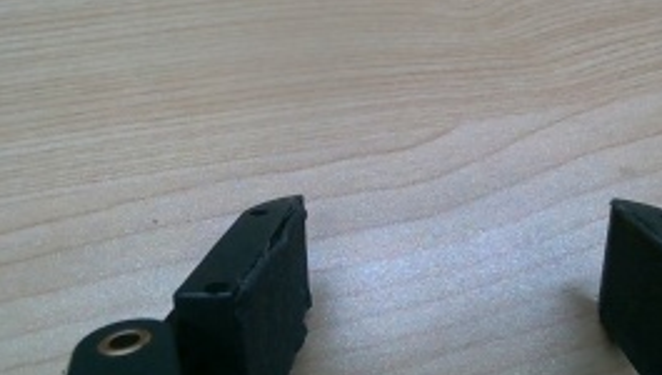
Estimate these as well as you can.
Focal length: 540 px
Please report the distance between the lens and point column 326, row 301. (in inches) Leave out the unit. 4.4
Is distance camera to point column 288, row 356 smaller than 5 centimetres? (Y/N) N
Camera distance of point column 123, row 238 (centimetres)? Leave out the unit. 12.5
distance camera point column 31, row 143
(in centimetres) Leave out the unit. 14.2
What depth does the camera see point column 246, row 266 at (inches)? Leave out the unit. 2.9
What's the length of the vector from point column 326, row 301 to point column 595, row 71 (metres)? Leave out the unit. 0.092
